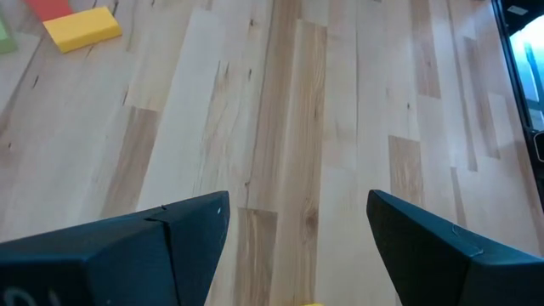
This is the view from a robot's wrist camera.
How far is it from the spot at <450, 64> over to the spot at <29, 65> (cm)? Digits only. 53.1
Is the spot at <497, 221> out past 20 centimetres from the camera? yep
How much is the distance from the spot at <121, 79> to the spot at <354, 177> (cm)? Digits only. 27.0
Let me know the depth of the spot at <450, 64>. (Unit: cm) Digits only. 41.6
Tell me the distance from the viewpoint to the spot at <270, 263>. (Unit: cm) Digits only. 25.9
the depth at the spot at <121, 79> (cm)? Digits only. 28.2
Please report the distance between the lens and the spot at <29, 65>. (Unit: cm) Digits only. 26.4
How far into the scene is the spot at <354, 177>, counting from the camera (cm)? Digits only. 31.2
